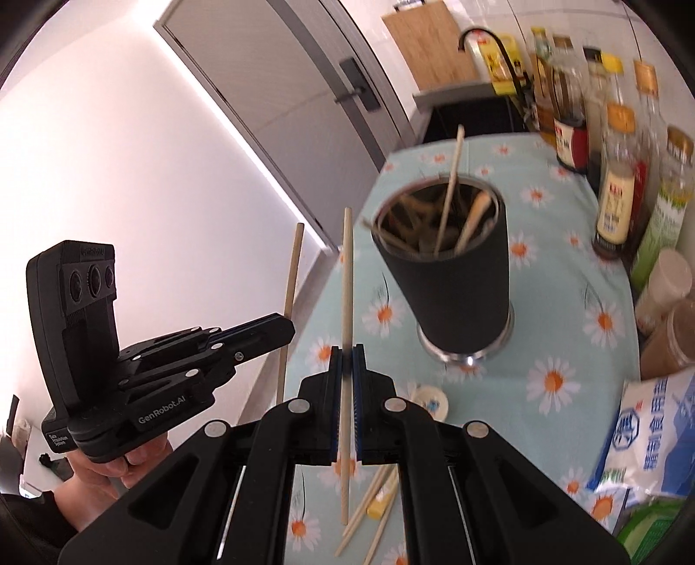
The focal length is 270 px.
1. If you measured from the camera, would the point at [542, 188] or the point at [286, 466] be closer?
the point at [286, 466]
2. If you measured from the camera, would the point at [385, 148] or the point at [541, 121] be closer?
the point at [541, 121]
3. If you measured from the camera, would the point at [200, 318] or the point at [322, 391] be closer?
the point at [322, 391]
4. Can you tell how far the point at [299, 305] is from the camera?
approx. 72.1 in
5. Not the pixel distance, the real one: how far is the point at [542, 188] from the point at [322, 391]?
approx. 18.7 in
